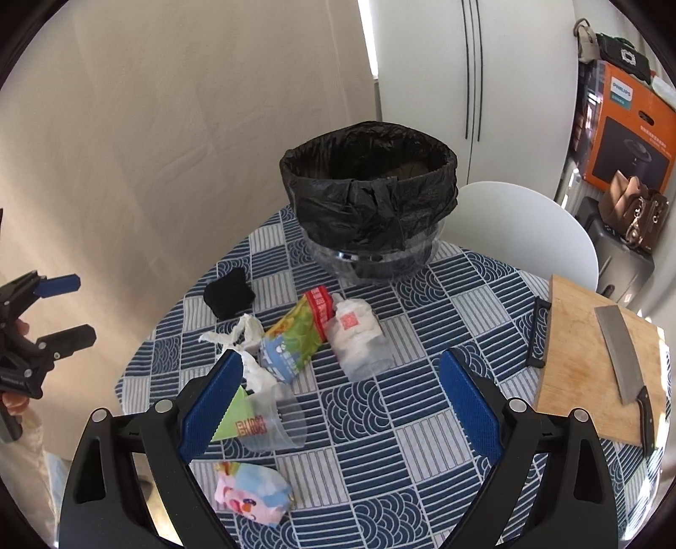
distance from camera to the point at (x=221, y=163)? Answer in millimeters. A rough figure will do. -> 603 millimetres
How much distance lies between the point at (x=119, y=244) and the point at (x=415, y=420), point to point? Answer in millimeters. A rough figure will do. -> 650 millimetres
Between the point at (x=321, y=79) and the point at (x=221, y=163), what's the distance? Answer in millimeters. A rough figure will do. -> 525 millimetres
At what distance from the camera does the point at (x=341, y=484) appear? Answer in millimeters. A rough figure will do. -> 226 millimetres
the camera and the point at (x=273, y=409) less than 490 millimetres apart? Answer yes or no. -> yes
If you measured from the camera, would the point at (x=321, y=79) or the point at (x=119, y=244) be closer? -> the point at (x=119, y=244)
